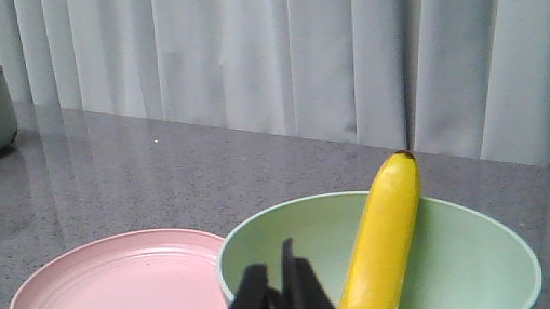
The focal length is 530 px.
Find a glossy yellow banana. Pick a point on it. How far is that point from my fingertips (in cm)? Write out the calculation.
Where the fingertips would meet: pixel (282, 303), depth ≈ 11.7 cm
Glossy yellow banana: pixel (370, 301), depth ≈ 36.6 cm
Ahead = object depth - fingertip depth = 36.6 - 11.7 = 24.9 cm
Right of the fingertips ≈ 6.6 cm
Down from the fingertips ≈ 6.7 cm
Distance = sqrt(ahead^2 + right^2 + down^2) = sqrt(24.9^2 + 6.6^2 + 6.7^2) = 26.6 cm
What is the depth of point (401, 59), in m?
0.80
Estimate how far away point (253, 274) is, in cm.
10.6
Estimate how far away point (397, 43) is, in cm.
79.6
